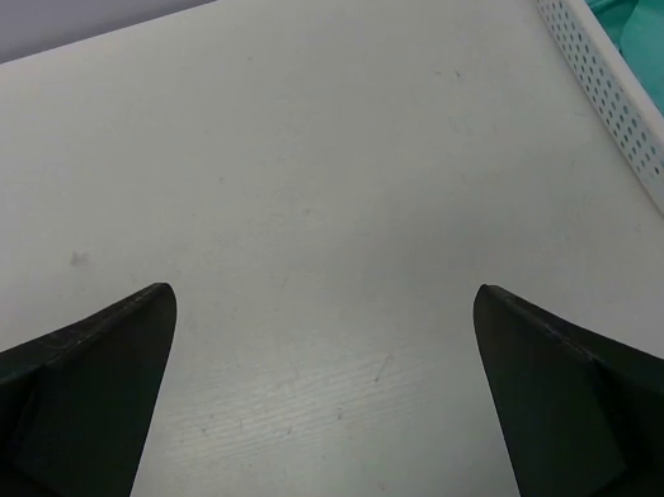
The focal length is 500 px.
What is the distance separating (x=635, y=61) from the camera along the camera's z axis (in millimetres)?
369

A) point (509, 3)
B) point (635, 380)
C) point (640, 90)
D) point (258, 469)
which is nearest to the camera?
point (635, 380)

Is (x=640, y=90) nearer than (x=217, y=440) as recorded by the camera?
Yes

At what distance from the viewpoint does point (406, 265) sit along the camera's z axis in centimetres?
37.9

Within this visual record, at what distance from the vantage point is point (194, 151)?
448mm

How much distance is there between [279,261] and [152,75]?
0.25 m

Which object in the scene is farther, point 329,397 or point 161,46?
point 161,46

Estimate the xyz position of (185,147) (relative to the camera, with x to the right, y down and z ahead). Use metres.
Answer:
(-0.134, -0.092, 0.451)

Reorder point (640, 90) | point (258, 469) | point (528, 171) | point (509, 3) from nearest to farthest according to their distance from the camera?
point (640, 90) < point (258, 469) < point (528, 171) < point (509, 3)

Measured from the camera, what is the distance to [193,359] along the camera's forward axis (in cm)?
37.9

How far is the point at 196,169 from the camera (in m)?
0.44

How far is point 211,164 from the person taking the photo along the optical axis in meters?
0.44

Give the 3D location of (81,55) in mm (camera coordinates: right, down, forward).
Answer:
(-268, -207, 518)

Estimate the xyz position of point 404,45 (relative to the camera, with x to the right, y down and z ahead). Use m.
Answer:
(0.067, -0.188, 0.453)

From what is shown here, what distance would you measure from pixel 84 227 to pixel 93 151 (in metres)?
0.08

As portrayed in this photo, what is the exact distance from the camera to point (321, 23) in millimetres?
479

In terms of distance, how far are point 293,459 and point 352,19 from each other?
39.1 cm

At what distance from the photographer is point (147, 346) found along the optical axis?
13.0cm

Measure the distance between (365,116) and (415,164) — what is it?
6.6 centimetres

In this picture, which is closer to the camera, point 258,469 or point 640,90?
point 640,90

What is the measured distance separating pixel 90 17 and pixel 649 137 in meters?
0.53

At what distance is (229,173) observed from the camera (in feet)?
1.42

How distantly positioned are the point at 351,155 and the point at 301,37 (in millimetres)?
146
